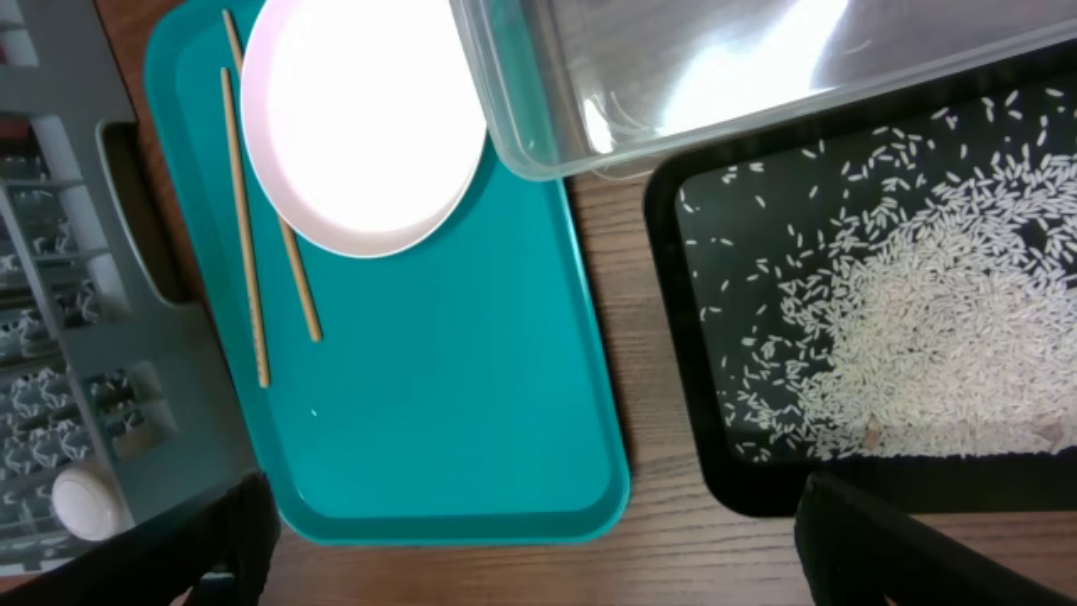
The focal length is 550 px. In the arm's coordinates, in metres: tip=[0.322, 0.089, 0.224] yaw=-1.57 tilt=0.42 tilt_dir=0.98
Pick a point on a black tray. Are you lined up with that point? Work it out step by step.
Black tray: pixel (1015, 482)
Where the gripper would land: (676, 288)
Gap right in the image ~ 0.162 m
Gap up in the image ~ -0.080 m
Image right, in the arm's axes = (cos(yaw), sin(yaw)) = (cos(-1.57), sin(-1.57)) = (0.001, -1.000)
Image up, in the arm's axes = (-sin(yaw), cos(yaw)) = (1.000, 0.001)
Move = gap right * image right + gap up * image up = 0.162 * (0.001, -1.000) + (-0.080) * (1.000, 0.001) = (-0.080, -0.162) m
Goal = tip + move = (0.322, 0.089) + (-0.080, -0.162) = (0.242, -0.073) m
Length of the move = sqrt((-0.080)**2 + (-0.162)**2) = 0.181 m
Lined up (within 0.02 m)? 0.181 >= 0.02, so no
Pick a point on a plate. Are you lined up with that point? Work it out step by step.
Plate: pixel (364, 123)
Where the gripper would land: (676, 288)
Gap right in the image ~ -0.204 m
Gap up in the image ~ 0.094 m
Image right, in the arm's axes = (cos(yaw), sin(yaw)) = (cos(-1.57), sin(-1.57)) = (0.001, -1.000)
Image up, in the arm's axes = (-sin(yaw), cos(yaw)) = (1.000, 0.001)
Move = gap right * image right + gap up * image up = -0.204 * (0.001, -1.000) + 0.094 * (1.000, 0.001) = (0.094, 0.204) m
Goal = tip + move = (0.322, 0.089) + (0.094, 0.204) = (0.416, 0.293) m
Length of the move = sqrt(0.094**2 + 0.204**2) = 0.225 m
Lined up (within 0.02 m)? 0.225 >= 0.02, so no
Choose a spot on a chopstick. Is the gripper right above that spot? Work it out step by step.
Chopstick: pixel (229, 31)
Where the gripper would land: (676, 288)
Gap right in the image ~ -0.315 m
Gap up in the image ~ 0.160 m
Image right, in the arm's axes = (cos(yaw), sin(yaw)) = (cos(-1.57), sin(-1.57)) = (0.001, -1.000)
Image up, in the arm's axes = (-sin(yaw), cos(yaw)) = (1.000, 0.001)
Move = gap right * image right + gap up * image up = -0.315 * (0.001, -1.000) + 0.160 * (1.000, 0.001) = (0.160, 0.315) m
Goal = tip + move = (0.322, 0.089) + (0.160, 0.315) = (0.482, 0.404) m
Length of the move = sqrt(0.160**2 + 0.315**2) = 0.353 m
Lined up (within 0.02 m)? 0.353 >= 0.02, so no
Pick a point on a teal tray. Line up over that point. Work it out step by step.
Teal tray: pixel (431, 421)
Where the gripper would land: (676, 288)
Gap right in the image ~ -0.162 m
Gap up in the image ~ -0.109 m
Image right, in the arm's axes = (cos(yaw), sin(yaw)) = (cos(-1.57), sin(-1.57)) = (0.001, -1.000)
Image up, in the arm's axes = (-sin(yaw), cos(yaw)) = (1.000, 0.001)
Move = gap right * image right + gap up * image up = -0.162 * (0.001, -1.000) + (-0.109) * (1.000, 0.001) = (-0.109, 0.162) m
Goal = tip + move = (0.322, 0.089) + (-0.109, 0.162) = (0.213, 0.251) m
Length of the move = sqrt((-0.109)**2 + 0.162**2) = 0.195 m
Lined up before the move (within 0.02 m)? 0.195 >= 0.02, so no
